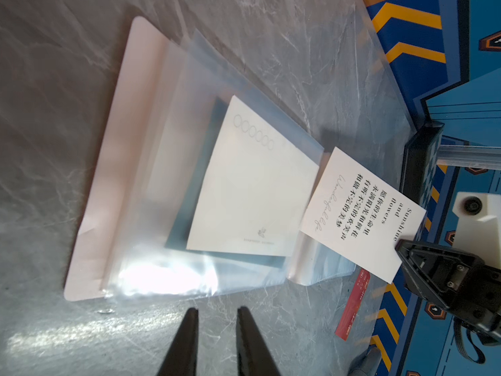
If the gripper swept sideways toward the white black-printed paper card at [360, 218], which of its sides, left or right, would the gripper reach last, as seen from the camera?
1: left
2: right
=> 2
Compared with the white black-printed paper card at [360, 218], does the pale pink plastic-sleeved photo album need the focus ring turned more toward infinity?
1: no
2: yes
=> 1
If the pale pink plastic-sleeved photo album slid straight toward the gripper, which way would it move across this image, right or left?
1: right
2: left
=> 1
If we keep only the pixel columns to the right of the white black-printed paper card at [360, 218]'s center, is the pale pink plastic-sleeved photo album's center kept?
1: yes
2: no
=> 2
